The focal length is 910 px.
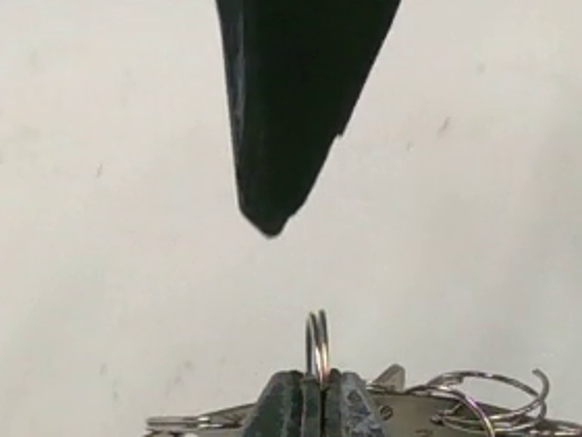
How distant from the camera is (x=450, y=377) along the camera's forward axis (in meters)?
0.386

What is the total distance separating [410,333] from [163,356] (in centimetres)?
11.5

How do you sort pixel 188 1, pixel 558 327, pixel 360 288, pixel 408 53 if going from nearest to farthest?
pixel 558 327, pixel 360 288, pixel 408 53, pixel 188 1

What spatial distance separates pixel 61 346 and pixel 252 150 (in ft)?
0.916

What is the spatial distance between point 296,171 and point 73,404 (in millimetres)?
255

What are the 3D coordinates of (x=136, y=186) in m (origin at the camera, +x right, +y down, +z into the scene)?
(-0.086, -0.017, 0.510)

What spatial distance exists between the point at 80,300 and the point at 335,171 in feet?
0.501

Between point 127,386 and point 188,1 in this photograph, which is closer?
point 127,386

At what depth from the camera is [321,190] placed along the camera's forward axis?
489 millimetres

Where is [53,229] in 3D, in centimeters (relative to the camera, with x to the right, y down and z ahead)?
(-12.8, 0.7, 49.4)

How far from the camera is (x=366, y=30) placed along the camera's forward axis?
0.670ft

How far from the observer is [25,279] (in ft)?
1.540

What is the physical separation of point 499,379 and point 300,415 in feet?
0.927

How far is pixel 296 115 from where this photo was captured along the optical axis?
189mm

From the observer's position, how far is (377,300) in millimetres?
428

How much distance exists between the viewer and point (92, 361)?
0.425 metres

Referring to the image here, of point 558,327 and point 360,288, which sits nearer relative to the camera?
point 558,327

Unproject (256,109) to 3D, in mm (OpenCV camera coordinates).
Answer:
(-7, -21, 181)

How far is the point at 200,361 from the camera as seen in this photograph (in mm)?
416

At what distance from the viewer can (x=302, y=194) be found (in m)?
0.195

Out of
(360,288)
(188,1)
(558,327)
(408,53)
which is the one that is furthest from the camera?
(188,1)

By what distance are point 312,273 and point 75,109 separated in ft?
0.698

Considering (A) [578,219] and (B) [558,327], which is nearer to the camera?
(B) [558,327]
